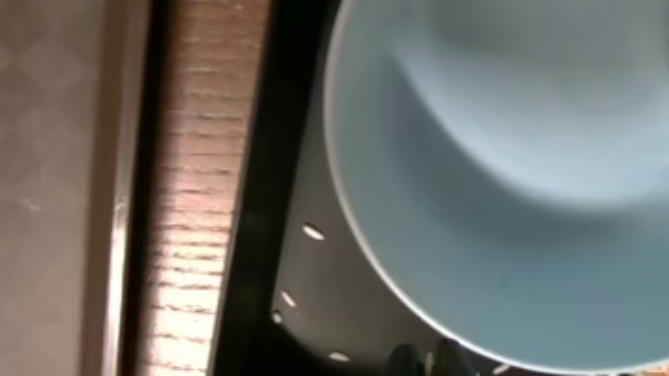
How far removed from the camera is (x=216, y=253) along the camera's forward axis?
18.0 cm

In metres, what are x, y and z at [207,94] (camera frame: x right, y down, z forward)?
(-0.033, -0.025, 0.166)

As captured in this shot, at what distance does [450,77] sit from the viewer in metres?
0.160

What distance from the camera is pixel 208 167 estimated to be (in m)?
0.172

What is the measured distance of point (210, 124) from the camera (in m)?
0.169

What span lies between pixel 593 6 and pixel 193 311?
141 mm

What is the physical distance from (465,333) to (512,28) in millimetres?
80

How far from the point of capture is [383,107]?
0.504 feet

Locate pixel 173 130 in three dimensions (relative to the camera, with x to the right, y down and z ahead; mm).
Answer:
(-42, -16, 170)

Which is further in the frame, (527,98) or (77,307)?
(77,307)

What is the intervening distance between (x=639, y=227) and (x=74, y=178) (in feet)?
0.509

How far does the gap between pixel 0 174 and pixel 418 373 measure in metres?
0.136

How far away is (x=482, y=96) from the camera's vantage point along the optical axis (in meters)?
0.161

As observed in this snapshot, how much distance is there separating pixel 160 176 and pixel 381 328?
77 mm

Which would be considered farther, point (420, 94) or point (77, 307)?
point (77, 307)

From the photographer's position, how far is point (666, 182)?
0.532 ft

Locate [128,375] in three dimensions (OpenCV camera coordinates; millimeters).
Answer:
(-61, 56, 194)

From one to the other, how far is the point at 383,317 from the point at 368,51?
0.273 ft

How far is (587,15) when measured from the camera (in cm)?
15.3

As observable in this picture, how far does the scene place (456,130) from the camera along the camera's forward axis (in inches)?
6.43
